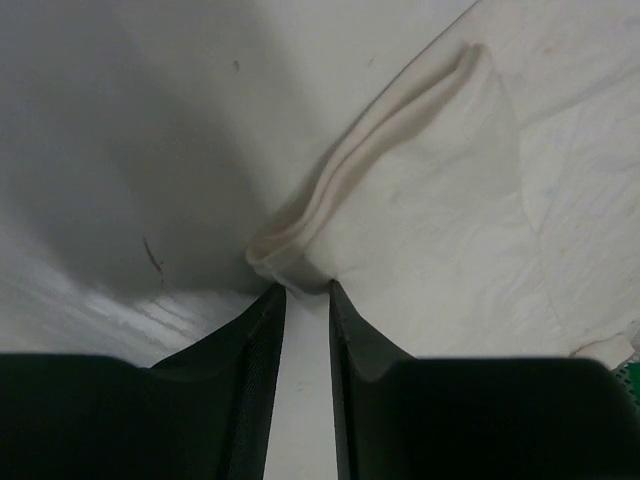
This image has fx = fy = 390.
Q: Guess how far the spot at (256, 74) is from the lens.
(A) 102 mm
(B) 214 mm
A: (A)
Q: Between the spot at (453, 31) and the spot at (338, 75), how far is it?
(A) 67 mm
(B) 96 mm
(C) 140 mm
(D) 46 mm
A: (D)
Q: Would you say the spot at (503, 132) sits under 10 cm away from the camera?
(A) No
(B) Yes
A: (A)
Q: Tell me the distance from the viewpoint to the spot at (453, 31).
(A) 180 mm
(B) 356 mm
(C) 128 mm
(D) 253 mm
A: (C)
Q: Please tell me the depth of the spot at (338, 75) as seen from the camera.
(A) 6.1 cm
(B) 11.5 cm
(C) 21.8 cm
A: (B)
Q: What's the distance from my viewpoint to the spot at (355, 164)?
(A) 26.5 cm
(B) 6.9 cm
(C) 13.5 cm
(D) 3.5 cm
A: (C)
